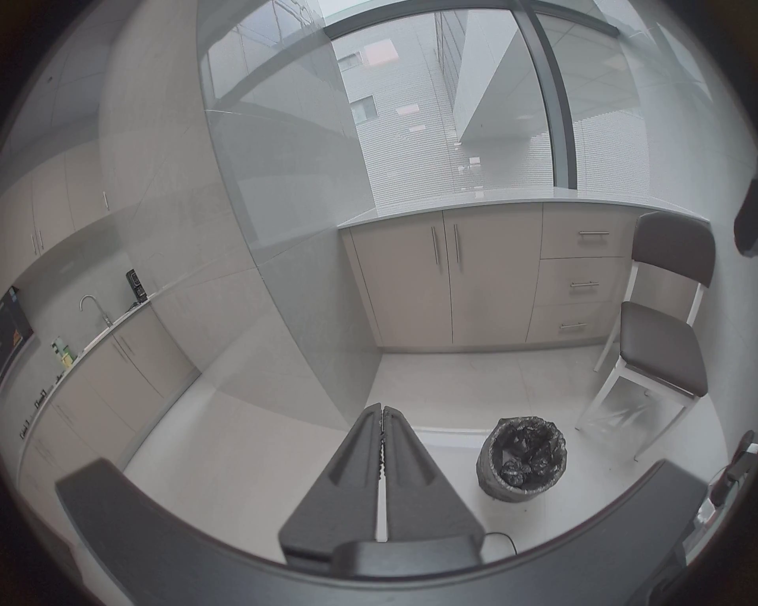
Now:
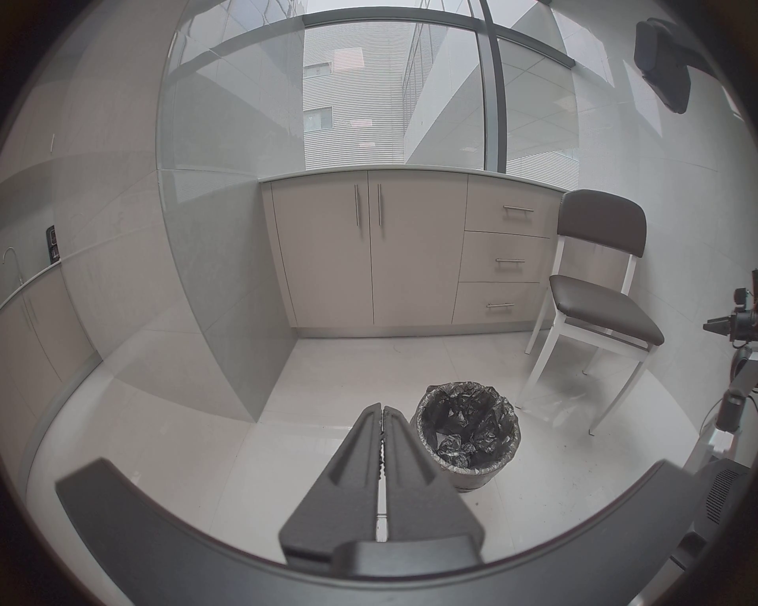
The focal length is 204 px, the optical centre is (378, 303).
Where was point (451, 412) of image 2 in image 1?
[517, 439]
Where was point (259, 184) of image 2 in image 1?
[338, 231]
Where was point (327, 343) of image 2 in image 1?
[409, 358]
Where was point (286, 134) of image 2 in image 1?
[349, 167]
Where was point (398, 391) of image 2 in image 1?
[474, 407]
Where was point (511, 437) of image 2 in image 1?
[558, 467]
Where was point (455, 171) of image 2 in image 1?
[530, 202]
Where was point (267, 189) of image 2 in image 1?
[346, 234]
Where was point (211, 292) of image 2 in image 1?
[320, 346]
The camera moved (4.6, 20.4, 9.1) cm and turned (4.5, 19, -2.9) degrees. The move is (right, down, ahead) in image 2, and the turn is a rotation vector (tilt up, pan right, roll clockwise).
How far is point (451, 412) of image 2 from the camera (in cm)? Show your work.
In image 1: (517, 439)
Lens distortion: too large to triangulate
Depth by eye ≈ 47.5 cm
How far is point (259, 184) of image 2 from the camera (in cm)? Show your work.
In image 1: (338, 231)
Lens distortion: too large to triangulate
Depth by eye ≈ 64.1 cm
